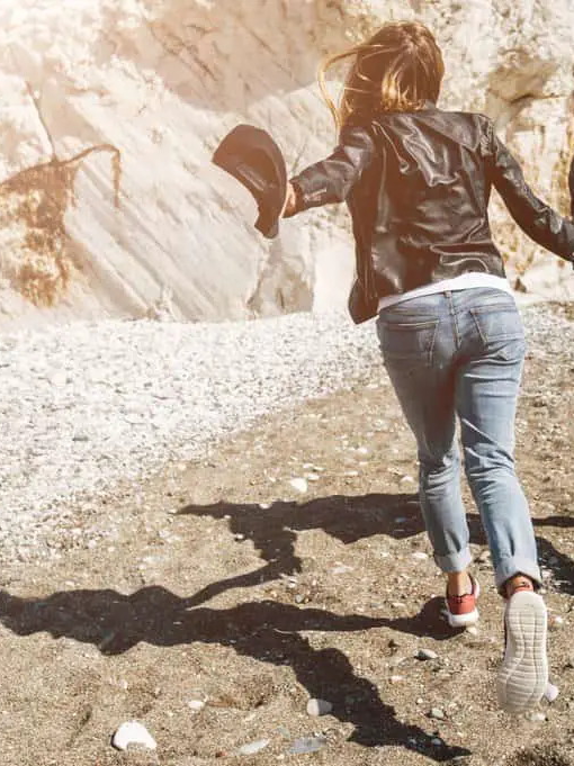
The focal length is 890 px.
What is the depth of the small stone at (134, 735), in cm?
309.2
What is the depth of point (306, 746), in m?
2.99
